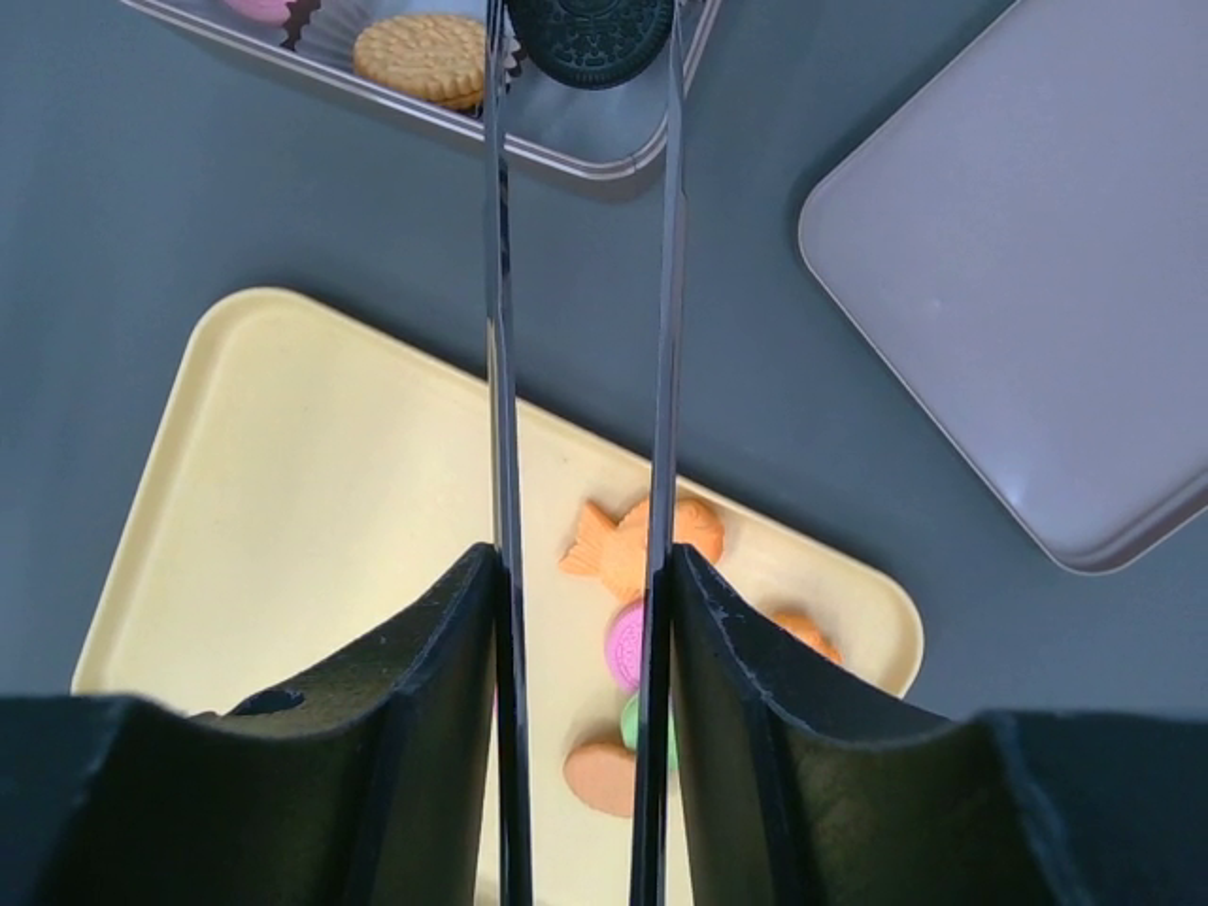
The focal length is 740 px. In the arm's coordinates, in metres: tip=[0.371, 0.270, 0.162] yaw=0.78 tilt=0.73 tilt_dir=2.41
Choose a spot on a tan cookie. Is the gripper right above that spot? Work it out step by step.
Tan cookie: pixel (425, 55)
Where the gripper would land: (606, 460)
Error right in the image ≈ -0.059 m
Error up in the image ≈ 0.136 m
Image right, in the arm's axes = (cos(yaw), sin(yaw)) = (cos(0.78), sin(0.78)) = (0.711, 0.703)
Image up, in the arm's axes = (-sin(yaw), cos(yaw)) = (-0.703, 0.711)
Move = error right · image right + error up · image up = -0.059 · (0.711, 0.703) + 0.136 · (-0.703, 0.711) = (-0.138, 0.055) m
Goal = tip + move = (0.371, 0.270) + (-0.138, 0.055) = (0.233, 0.325) m
Length of the move = √((-0.138)² + 0.055²) = 0.149 m
Lined up (within 0.02 m)? 0.149 ≥ 0.02, so no
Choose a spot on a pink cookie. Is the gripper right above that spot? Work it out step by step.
Pink cookie: pixel (623, 646)
Where the gripper would land: (606, 460)
Error right in the image ≈ 0.008 m
Error up in the image ≈ -0.076 m
Image right, in the arm's axes = (cos(yaw), sin(yaw)) = (cos(0.78), sin(0.78)) = (0.711, 0.703)
Image up, in the arm's axes = (-sin(yaw), cos(yaw)) = (-0.703, 0.711)
Move = error right · image right + error up · image up = 0.008 · (0.711, 0.703) + (-0.076) · (-0.703, 0.711) = (0.059, -0.048) m
Goal = tip + move = (0.371, 0.270) + (0.059, -0.048) = (0.430, 0.222) m
Length of the move = √(0.059² + (-0.048)²) = 0.076 m
Lined up (within 0.02 m)? 0.076 ≥ 0.02, so no
